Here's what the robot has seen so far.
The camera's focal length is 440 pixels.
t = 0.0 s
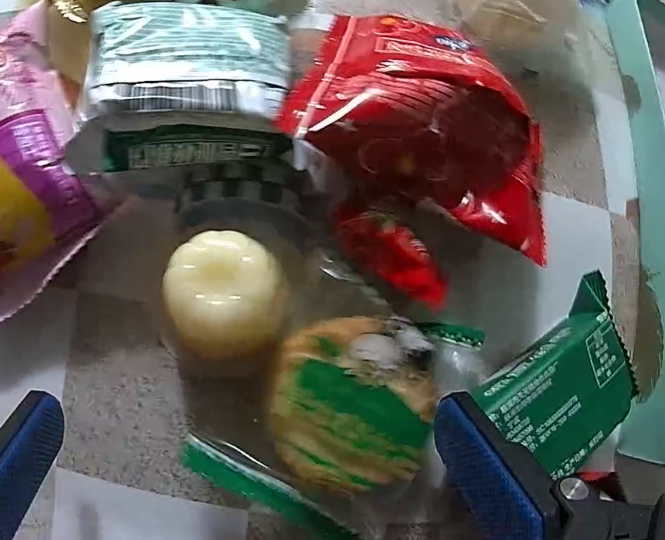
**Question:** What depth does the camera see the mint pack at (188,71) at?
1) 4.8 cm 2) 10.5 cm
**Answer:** 2)

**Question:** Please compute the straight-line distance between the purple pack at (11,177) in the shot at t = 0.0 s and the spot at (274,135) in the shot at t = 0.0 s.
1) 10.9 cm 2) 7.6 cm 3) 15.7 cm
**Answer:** 2)

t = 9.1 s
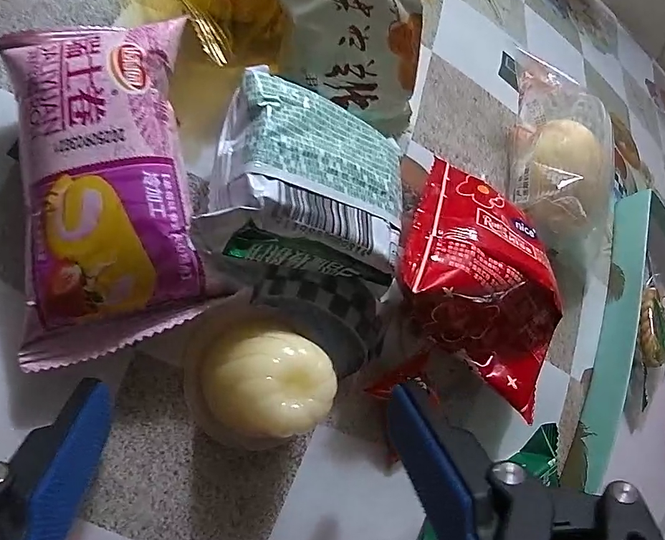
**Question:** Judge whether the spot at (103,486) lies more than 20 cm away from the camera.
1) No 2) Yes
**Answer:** 1)

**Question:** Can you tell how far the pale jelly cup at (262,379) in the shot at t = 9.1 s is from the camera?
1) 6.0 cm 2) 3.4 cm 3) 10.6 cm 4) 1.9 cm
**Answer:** 3)

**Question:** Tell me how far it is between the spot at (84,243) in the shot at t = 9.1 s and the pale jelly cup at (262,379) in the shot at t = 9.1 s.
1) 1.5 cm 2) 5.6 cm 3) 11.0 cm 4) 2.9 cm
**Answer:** 2)

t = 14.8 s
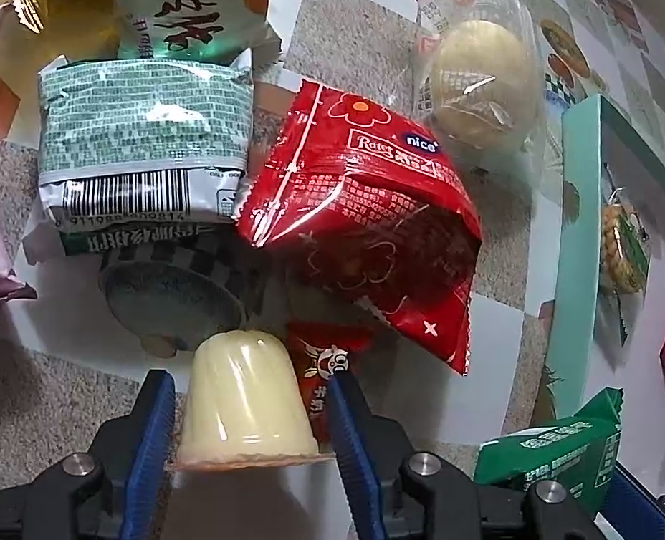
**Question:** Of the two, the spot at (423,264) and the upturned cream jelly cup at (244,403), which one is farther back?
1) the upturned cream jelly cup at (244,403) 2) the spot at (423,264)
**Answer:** 2)

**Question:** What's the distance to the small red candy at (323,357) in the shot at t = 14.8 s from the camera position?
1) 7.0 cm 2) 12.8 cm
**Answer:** 2)

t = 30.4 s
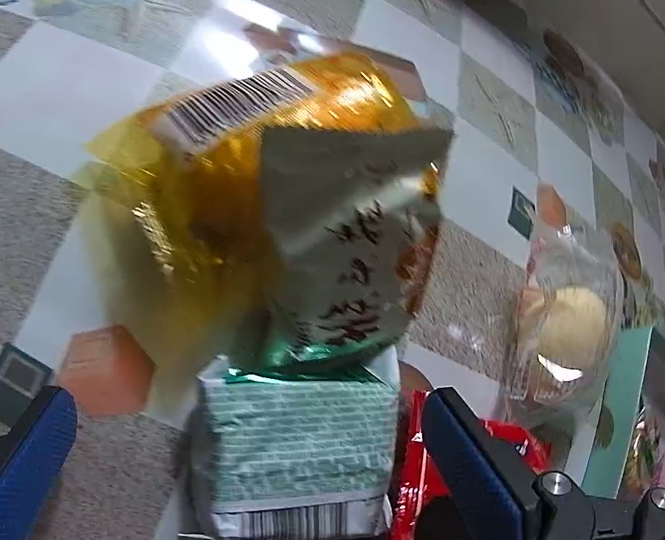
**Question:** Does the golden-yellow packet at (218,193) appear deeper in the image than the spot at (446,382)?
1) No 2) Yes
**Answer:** 1)

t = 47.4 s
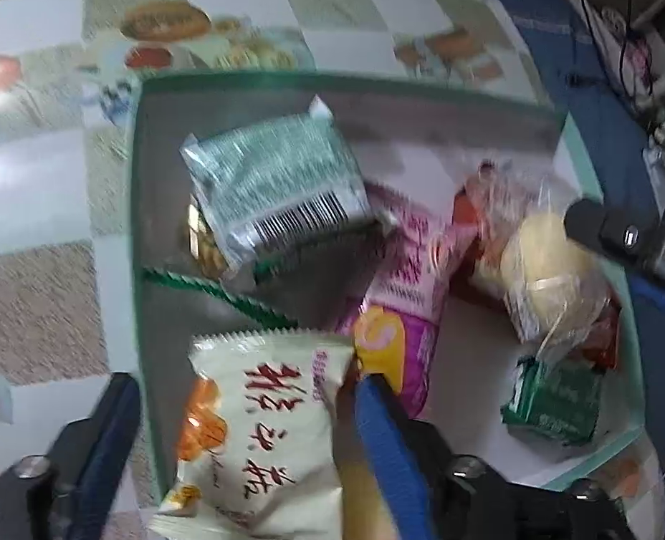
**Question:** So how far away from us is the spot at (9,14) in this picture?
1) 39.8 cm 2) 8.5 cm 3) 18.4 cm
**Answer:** 3)

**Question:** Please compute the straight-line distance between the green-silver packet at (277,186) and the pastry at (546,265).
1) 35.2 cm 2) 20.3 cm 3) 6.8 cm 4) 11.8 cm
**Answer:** 4)

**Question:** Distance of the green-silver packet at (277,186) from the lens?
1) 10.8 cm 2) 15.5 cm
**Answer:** 2)

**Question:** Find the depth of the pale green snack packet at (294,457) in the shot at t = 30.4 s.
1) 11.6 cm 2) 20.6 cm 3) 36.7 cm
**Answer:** 1)

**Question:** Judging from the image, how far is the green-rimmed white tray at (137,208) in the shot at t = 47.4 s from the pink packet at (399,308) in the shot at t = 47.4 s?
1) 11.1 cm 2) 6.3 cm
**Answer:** 1)

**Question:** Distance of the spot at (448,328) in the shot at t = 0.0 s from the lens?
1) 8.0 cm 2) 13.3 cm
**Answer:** 2)

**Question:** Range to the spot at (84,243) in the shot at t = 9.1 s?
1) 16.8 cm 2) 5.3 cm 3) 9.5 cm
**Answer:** 3)

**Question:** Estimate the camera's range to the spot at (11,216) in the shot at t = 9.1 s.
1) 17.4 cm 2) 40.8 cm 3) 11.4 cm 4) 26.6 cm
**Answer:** 3)

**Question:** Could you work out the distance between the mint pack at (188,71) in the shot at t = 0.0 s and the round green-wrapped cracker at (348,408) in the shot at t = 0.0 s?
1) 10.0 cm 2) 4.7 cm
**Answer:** 1)

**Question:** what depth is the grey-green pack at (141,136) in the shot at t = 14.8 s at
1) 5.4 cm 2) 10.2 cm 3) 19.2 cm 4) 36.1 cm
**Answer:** 2)

